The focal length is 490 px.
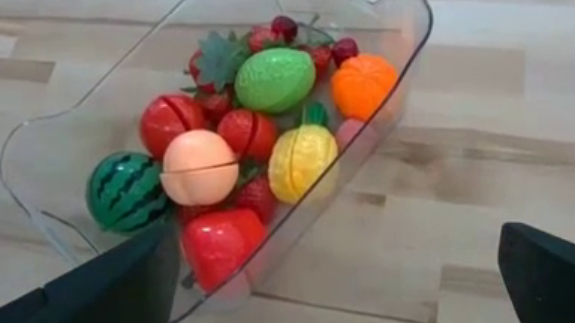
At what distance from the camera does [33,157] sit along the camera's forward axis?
17.12 inches

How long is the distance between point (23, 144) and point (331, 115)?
0.277 m

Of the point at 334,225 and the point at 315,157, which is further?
the point at 334,225

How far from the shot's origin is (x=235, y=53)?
374mm

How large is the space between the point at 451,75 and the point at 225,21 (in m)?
0.204

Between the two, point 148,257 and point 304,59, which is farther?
point 304,59

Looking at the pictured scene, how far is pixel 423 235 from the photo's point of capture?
0.346 m

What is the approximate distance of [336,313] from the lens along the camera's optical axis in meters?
0.340

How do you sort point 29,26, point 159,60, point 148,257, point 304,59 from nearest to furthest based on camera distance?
point 148,257, point 304,59, point 159,60, point 29,26

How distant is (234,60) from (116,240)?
0.555 feet

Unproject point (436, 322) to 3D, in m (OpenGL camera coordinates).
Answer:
(0.101, -0.109, -0.325)

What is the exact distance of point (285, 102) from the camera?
35.8cm

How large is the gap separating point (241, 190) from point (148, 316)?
0.259 m

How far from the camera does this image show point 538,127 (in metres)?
0.355

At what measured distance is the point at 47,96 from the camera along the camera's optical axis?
455 millimetres

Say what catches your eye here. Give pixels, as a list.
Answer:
- clear tupperware [418,30]

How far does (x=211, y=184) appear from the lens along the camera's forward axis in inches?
12.68

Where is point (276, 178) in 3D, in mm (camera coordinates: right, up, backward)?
(-7, -12, -339)
